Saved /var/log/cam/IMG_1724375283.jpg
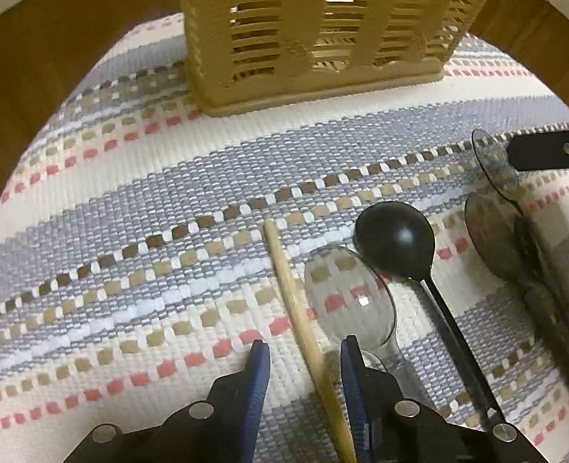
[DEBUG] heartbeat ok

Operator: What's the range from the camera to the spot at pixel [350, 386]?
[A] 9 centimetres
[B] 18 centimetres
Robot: A
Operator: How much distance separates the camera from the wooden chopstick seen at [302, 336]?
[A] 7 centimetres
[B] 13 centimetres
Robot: B
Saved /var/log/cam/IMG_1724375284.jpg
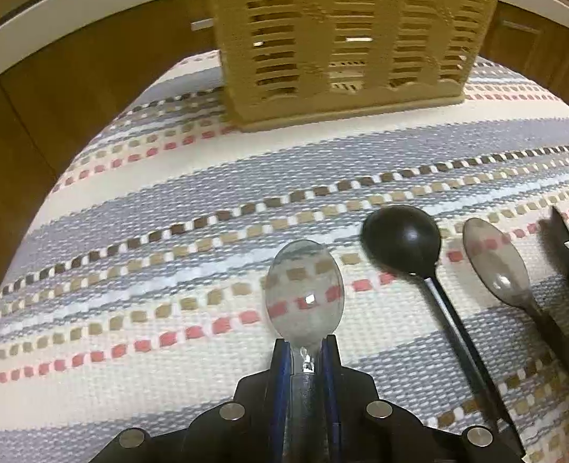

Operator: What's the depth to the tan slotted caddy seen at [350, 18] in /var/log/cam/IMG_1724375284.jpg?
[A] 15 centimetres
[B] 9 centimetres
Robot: A
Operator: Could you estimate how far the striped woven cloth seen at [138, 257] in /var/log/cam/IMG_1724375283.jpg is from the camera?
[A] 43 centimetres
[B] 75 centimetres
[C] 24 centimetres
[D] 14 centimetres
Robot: D
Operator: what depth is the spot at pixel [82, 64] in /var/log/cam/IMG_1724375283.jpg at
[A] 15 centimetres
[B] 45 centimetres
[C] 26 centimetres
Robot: C
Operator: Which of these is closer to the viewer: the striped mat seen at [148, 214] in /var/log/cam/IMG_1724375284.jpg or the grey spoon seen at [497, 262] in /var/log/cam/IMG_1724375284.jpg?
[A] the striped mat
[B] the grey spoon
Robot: B
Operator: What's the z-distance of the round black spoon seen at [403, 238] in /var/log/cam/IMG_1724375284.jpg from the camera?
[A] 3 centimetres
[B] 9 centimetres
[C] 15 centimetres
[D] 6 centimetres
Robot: C
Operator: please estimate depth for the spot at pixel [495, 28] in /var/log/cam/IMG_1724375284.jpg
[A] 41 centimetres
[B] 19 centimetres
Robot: A
